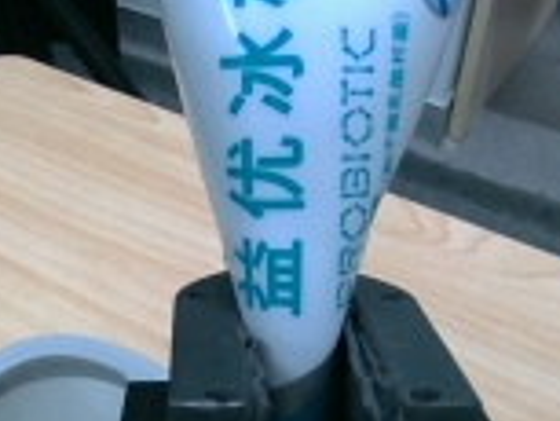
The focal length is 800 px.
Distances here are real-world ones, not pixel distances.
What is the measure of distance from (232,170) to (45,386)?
109 mm

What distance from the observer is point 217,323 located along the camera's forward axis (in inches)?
3.53

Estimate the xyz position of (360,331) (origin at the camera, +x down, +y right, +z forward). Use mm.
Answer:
(14, 9, 93)

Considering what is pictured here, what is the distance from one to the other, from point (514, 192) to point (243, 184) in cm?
137.4

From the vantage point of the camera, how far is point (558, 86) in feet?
5.46

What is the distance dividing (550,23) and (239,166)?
192.2cm

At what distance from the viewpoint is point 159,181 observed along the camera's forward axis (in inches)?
15.63

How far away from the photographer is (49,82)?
0.46 meters

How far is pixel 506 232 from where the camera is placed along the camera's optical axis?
1.32 meters

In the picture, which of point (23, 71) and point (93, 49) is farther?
point (93, 49)

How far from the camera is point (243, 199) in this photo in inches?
3.22

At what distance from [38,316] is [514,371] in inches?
7.58

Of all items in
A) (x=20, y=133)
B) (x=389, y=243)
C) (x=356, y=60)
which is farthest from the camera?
(x=20, y=133)

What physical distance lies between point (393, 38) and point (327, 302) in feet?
0.09

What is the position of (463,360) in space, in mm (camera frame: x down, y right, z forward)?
(59, 71, 315)

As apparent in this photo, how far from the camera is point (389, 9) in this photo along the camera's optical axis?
0.07m

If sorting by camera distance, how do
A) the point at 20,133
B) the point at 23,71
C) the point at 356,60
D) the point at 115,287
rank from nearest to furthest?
the point at 356,60 < the point at 115,287 < the point at 20,133 < the point at 23,71

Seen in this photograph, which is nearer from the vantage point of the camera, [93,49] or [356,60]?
[356,60]

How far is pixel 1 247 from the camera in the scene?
35.4cm

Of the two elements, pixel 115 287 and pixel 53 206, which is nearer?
pixel 115 287

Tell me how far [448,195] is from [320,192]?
52.53 inches

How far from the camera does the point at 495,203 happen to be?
1.37 meters

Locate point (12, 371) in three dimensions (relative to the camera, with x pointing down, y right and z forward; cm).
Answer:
(3.4, -5.6, 16.2)
